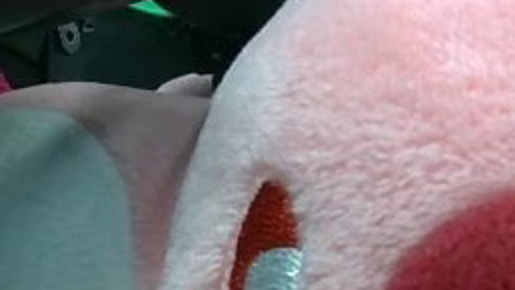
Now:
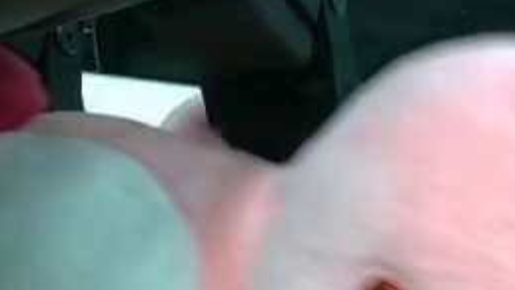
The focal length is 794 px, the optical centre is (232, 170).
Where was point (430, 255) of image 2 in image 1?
moved
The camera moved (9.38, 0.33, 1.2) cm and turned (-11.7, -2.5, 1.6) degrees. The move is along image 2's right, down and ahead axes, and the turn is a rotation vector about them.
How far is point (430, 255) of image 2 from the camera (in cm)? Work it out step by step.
Match in image 1: it moved, so can't triangulate
Depth by eye ≈ 8.2 cm
